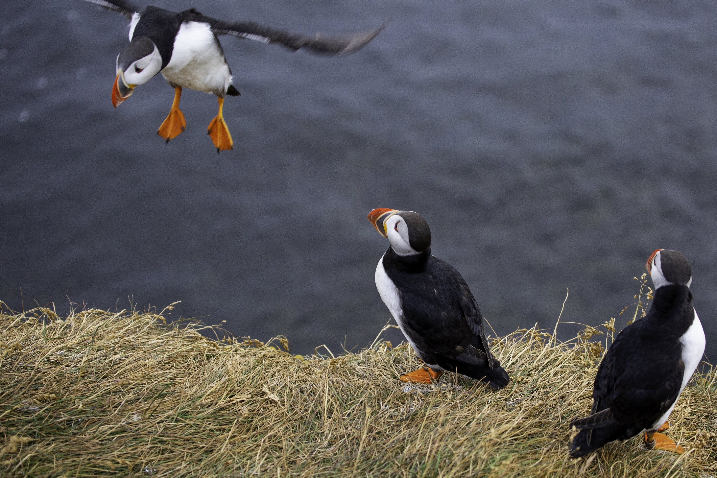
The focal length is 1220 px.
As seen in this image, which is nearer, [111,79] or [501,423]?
[501,423]

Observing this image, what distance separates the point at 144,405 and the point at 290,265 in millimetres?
6412

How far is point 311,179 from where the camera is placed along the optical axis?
43.2 ft

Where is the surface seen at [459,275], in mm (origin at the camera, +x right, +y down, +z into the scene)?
(588, 210, 7083)

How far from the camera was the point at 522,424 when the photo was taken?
5733 mm

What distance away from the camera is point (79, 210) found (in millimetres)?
12751

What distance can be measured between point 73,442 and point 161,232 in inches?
296

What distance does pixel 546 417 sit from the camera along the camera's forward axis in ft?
20.0

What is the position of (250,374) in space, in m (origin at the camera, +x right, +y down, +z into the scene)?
(-0.57, 0.71, 6.43)

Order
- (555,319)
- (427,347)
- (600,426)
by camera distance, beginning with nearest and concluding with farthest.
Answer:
(600,426), (427,347), (555,319)

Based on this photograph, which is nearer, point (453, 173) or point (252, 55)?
point (453, 173)

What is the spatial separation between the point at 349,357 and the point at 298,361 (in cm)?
48

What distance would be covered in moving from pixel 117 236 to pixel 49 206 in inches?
36.1

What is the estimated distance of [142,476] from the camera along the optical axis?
4971 millimetres

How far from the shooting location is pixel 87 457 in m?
4.92

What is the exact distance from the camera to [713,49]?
14892 mm

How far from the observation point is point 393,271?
22.9 ft

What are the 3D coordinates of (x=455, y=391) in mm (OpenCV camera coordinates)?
(526, 829, 6642)

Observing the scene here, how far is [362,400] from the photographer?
6.23m

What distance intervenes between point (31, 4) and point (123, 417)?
12066 mm

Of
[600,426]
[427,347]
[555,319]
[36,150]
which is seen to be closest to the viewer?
[600,426]

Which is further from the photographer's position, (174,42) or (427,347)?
(174,42)

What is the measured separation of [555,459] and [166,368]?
2151 millimetres
